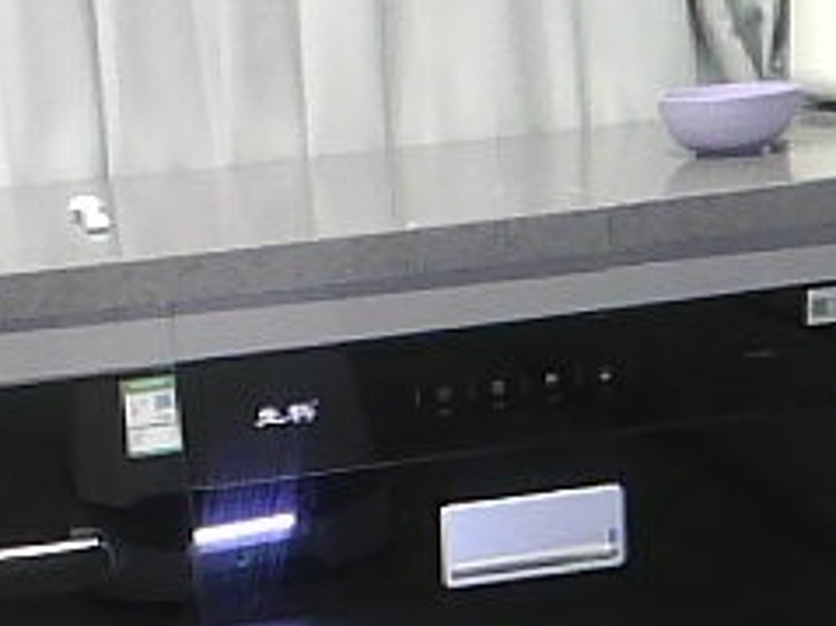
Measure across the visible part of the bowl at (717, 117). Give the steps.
Actual size: about 11.7 cm
Edge pixels: (662, 117), (792, 117)
Size in the image = 792 - 662 = 130 px
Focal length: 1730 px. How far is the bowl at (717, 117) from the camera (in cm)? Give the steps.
Depth = focal length * actual size / size in the image = 1730 * 11.7 / 130 = 155.7 cm
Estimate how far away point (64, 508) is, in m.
1.43
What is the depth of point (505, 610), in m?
1.52
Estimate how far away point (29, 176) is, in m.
1.97
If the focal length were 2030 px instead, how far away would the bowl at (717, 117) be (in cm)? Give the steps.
Depth = focal length * actual size / size in the image = 2030 * 11.7 / 130 = 182.7 cm
